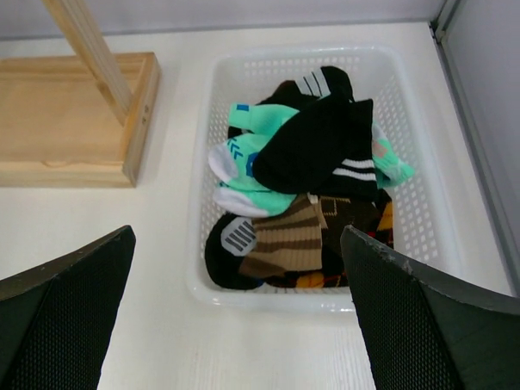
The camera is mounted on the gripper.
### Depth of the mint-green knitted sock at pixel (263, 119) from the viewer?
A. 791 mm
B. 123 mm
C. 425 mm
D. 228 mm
C

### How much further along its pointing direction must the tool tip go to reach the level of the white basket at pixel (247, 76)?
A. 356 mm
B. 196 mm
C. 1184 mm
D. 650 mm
A

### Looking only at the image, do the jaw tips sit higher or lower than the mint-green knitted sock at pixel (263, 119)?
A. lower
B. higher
A

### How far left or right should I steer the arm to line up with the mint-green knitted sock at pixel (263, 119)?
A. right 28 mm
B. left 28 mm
A

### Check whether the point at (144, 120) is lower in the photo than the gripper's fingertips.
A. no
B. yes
A

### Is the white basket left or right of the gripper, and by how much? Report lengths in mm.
right 9 mm

